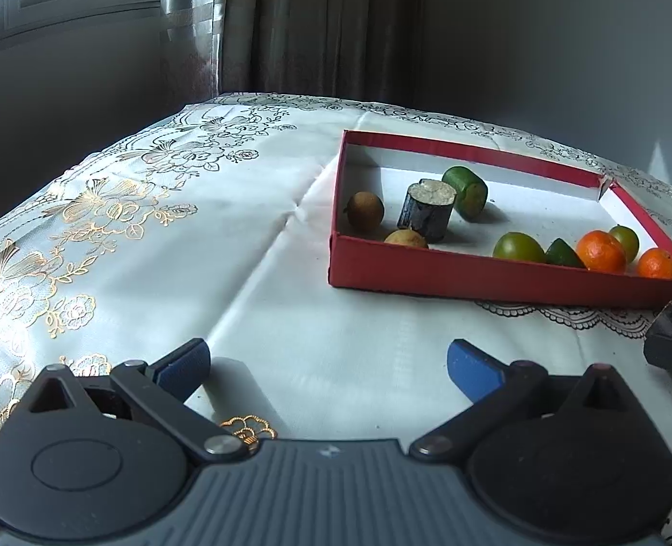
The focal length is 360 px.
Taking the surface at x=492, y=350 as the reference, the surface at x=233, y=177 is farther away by 13.3 cm.
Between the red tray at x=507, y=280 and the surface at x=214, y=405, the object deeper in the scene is the red tray at x=507, y=280.
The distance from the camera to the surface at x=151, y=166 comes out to 32.0 cm.
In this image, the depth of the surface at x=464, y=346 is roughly 13.0 cm.
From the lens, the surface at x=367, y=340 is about 17.4 cm away.
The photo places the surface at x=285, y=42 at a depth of 64.1 cm.
